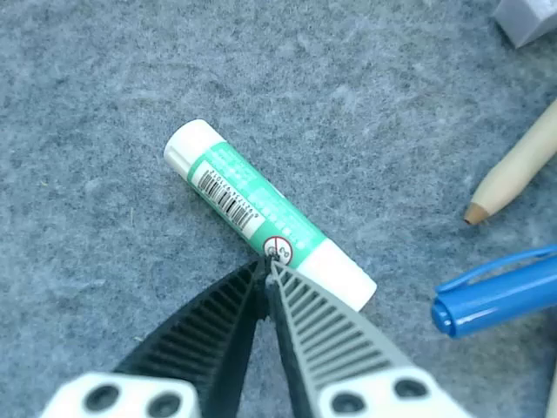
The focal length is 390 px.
Question: If you measured straight from the spot at pixel (488,234) to the glue stick at (261,214) with a ruler, what would you get in metres? No need to be exact. Reply in plain English.
Answer: It's about 0.08 metres.

Question: If you measured straight from the spot at pixel (452,297) to the spot at pixel (269,18) with a ruler, what would you get in metres? No need to be exact. Reply in plain English.
Answer: It's about 0.13 metres.

Question: If you measured straight from the spot at pixel (461,204) to the spot at pixel (356,79) with a ruler, what would you get in metres? No need to be exact. Reply in plain English.
Answer: It's about 0.06 metres.

Question: If you measured straight from the spot at pixel (209,300) to the spot at pixel (211,190) with a ruler, what would you get in metres? No need to be exact. Reply in plain English.
Answer: It's about 0.05 metres.

Question: closest to cam between the spot at pixel (209,300) and the glue stick at (261,214)? Reply in plain English.
Answer: The spot at pixel (209,300) is closer to the camera.

